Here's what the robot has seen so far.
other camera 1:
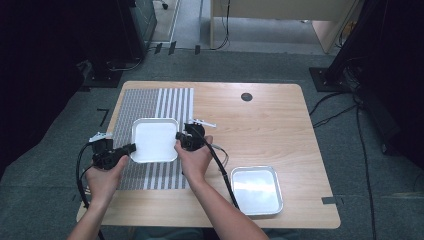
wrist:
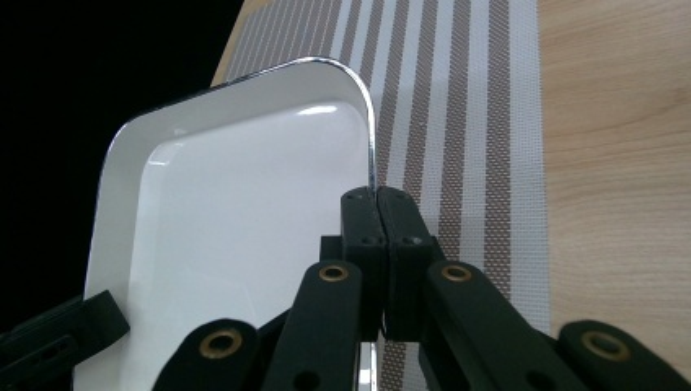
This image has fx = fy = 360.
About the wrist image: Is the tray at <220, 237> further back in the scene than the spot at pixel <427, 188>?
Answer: no
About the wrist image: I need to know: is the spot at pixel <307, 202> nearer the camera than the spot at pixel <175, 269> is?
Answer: yes
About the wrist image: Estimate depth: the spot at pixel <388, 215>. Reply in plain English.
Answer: Close to 88 mm.
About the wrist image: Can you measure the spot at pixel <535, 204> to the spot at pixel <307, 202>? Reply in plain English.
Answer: About 102 mm, straight-line.
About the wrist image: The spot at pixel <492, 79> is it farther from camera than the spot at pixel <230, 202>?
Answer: yes
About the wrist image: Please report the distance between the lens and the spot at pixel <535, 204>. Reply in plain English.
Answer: Around 159 mm.
